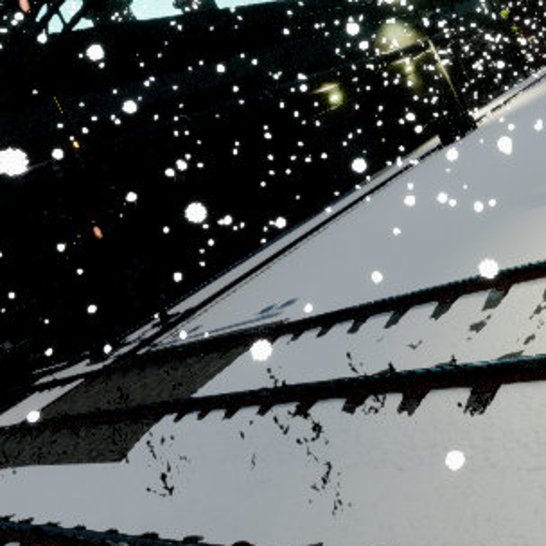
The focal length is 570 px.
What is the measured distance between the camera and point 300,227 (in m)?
25.5

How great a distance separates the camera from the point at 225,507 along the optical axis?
6145mm

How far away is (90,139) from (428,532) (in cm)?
2120

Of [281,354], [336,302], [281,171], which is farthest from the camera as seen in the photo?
[281,171]

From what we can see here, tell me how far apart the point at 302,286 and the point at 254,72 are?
16750mm

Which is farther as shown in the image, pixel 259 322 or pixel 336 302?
pixel 259 322

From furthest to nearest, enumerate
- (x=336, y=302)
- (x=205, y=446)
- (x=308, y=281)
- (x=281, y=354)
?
(x=308, y=281), (x=336, y=302), (x=281, y=354), (x=205, y=446)

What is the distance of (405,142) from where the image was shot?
3445 centimetres

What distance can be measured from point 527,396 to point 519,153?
1357 cm

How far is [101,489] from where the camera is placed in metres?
8.75

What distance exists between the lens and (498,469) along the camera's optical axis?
14.1ft

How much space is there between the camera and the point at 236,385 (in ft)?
32.5

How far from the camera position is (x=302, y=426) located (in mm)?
6938

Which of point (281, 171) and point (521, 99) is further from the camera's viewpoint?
point (521, 99)

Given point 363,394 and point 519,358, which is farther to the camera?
point 363,394

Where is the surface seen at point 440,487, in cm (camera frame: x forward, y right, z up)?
(448, 129, -157)

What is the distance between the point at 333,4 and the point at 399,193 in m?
16.9

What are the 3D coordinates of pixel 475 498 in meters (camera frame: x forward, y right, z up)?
(4.14, 1.43, -1.54)

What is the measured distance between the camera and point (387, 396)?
247 inches

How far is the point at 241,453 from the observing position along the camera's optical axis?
24.3 ft

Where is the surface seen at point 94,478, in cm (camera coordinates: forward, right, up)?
(953, -238, -278)

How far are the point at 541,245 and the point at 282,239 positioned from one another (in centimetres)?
1660

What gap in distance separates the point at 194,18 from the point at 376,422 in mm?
24516
